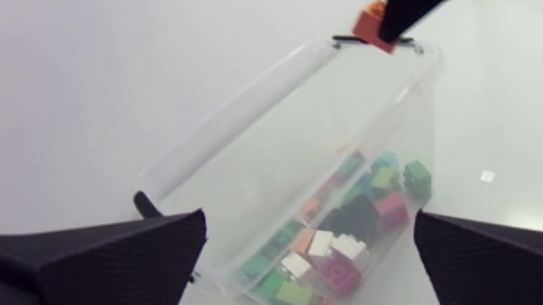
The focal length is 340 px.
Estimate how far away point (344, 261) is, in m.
0.28
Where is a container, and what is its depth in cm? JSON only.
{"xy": [301, 165], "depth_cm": 42.1}
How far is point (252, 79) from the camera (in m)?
0.68
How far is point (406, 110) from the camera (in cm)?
25.3
